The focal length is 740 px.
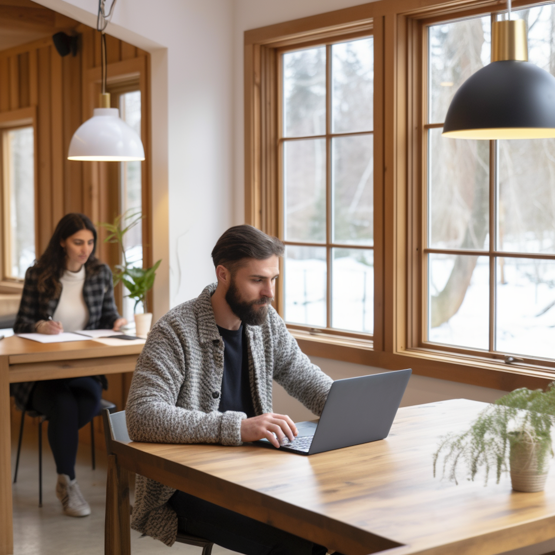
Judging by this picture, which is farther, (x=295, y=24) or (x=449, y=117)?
(x=295, y=24)

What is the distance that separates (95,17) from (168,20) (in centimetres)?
42

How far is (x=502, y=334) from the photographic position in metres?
3.19

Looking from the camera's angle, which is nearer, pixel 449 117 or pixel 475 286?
pixel 449 117

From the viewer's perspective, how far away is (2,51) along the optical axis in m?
5.52

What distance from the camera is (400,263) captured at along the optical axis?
3.47 metres

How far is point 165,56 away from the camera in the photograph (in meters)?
3.99

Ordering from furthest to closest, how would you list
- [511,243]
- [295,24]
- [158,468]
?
1. [295,24]
2. [511,243]
3. [158,468]

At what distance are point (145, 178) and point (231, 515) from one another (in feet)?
9.19

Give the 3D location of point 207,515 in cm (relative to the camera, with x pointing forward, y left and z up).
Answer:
(207, 20, -66)

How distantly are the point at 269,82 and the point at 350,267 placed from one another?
116 centimetres

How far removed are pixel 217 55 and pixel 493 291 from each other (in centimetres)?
207

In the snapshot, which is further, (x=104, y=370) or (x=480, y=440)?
(x=104, y=370)

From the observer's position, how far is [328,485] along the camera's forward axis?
1.64m

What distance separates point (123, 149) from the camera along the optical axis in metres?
3.64

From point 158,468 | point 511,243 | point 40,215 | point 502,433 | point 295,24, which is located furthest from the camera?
point 40,215

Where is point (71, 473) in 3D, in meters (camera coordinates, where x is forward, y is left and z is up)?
(3.75, 1.04, -0.99)

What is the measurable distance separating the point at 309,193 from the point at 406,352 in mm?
1069

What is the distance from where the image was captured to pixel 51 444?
3785mm

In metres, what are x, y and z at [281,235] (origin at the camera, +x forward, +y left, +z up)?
(4.17, -0.02, 0.23)

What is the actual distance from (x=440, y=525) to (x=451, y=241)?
2.12 metres

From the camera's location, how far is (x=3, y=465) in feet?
10.4

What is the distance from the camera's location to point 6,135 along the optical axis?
19.1 ft
